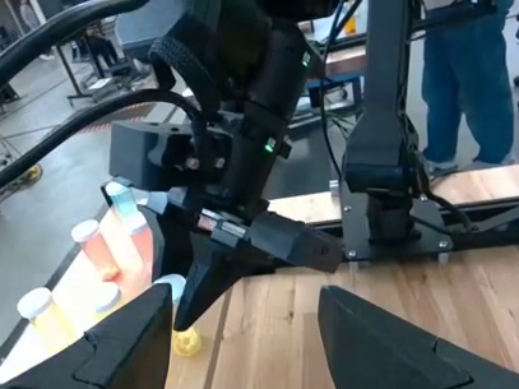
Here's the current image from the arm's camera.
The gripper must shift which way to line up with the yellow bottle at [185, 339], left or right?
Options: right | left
left
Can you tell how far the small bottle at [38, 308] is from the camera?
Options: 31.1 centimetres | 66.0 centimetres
31.1 centimetres
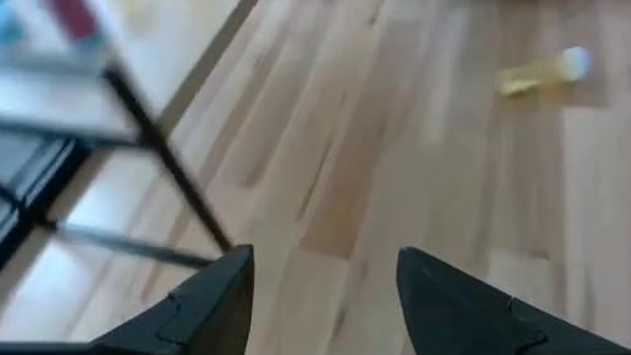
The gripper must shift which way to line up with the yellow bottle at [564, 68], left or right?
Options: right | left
right
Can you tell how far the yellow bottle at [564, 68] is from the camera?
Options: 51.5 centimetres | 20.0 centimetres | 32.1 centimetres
32.1 centimetres
